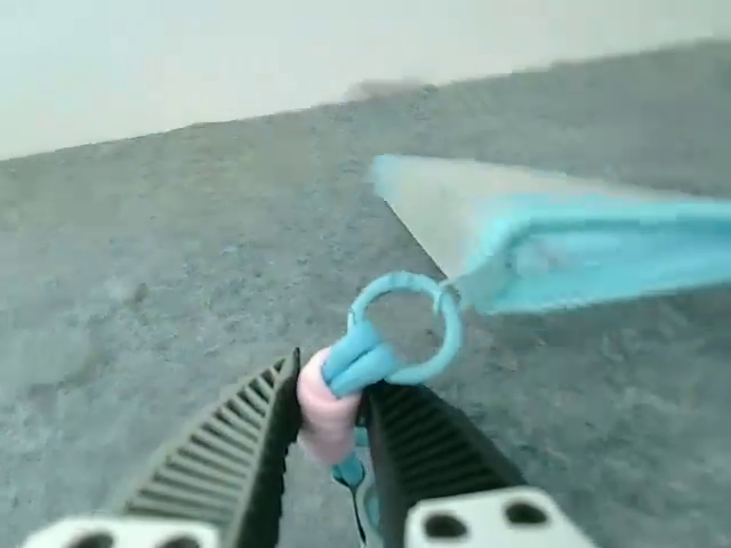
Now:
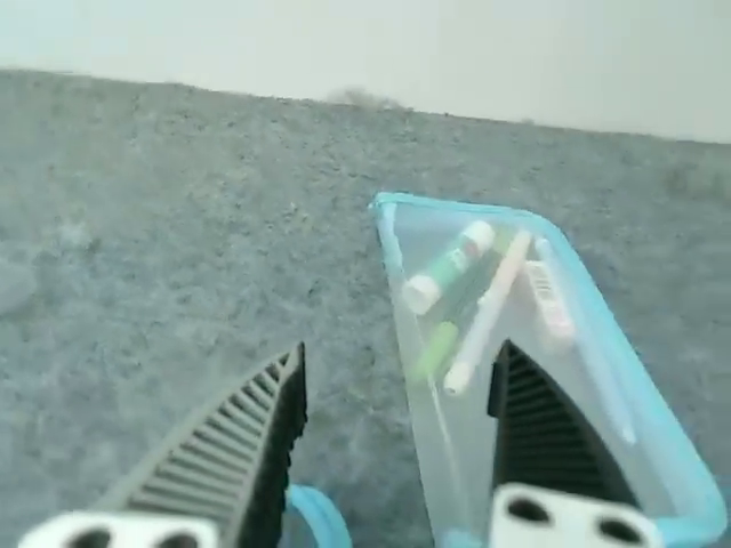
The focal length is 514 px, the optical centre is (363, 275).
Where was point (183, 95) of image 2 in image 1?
[203, 135]
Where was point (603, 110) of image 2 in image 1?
[639, 25]
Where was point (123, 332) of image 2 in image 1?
[179, 372]
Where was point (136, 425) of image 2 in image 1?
hidden
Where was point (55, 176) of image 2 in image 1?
[97, 239]
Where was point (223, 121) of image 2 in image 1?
[244, 148]
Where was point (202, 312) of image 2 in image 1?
[252, 335]
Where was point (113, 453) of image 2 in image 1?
hidden
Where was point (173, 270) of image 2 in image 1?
[217, 300]
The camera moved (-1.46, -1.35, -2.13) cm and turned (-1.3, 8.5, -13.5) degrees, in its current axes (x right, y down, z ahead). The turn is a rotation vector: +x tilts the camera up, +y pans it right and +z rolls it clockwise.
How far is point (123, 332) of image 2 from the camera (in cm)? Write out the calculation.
In image 1: (179, 372)
Lens distortion: small
Corrected for the turn = (179, 372) rotated by (1.3, -8.5, 13.5) degrees = (71, 309)
Shift in x = 71 − 123 = -52 px
Pixels from centre = 71 − 363 = -292 px
Depth = (focal length × move right − pixels from centre × move ahead) / shift = (514 × (-1.46) − (-292) × (-2.13)) / (-52) = (-750.44 − 621.96) / (-52) = -1372.4 / (-52) = 26.4 cm
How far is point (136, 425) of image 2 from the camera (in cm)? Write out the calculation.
In image 1: hidden, so can't triangulate
Estimated depth ≈ 22.5 cm
